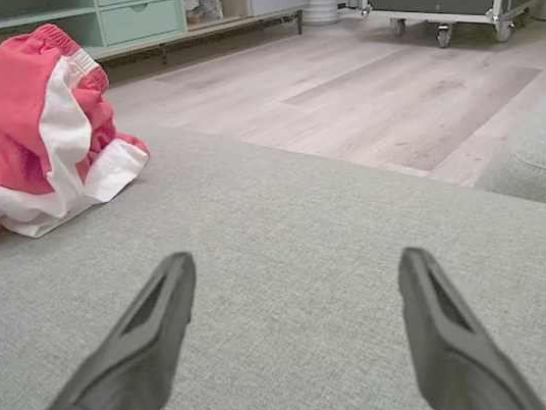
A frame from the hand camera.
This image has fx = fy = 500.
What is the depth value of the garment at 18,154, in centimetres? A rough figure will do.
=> The camera is 37cm from the garment at 18,154.
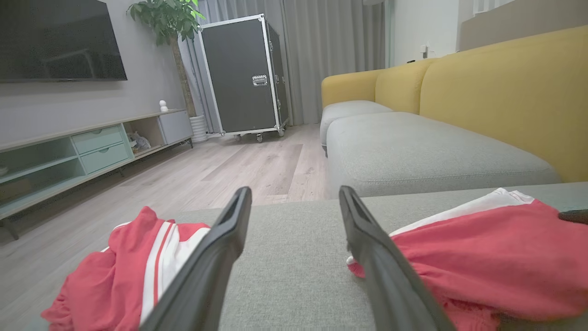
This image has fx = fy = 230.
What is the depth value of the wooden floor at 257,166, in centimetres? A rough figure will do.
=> The camera is 189cm from the wooden floor at 257,166.
